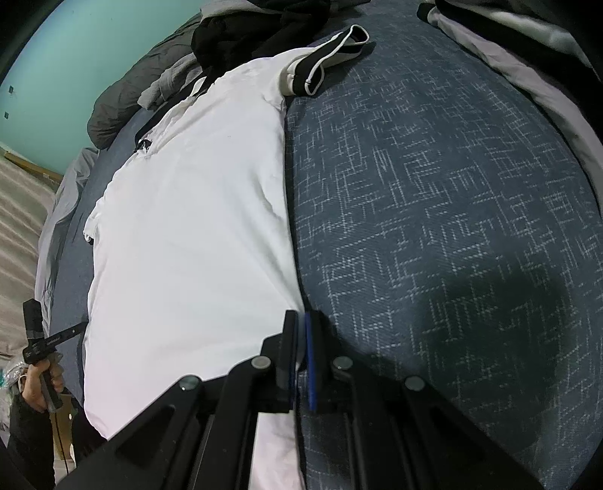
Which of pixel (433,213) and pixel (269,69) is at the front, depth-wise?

pixel (433,213)

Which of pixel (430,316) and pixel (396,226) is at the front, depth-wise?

pixel (430,316)

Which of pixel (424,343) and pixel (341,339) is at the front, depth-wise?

pixel (424,343)

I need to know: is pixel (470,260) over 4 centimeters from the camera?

yep

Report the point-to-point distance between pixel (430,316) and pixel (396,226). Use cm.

roughly 5 centimeters

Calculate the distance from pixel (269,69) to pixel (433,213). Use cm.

roughly 29 centimeters

